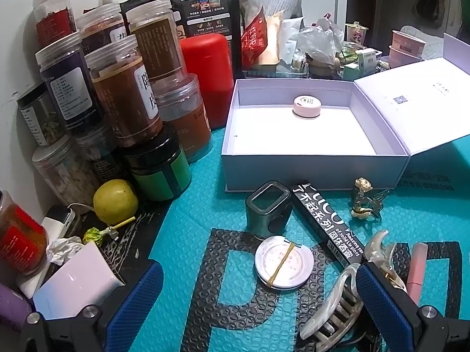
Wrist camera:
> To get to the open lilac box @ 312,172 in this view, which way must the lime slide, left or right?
right
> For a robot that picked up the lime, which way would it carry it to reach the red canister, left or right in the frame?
right
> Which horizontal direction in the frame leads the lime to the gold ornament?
right
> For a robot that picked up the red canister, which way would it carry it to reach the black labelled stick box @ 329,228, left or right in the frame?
right
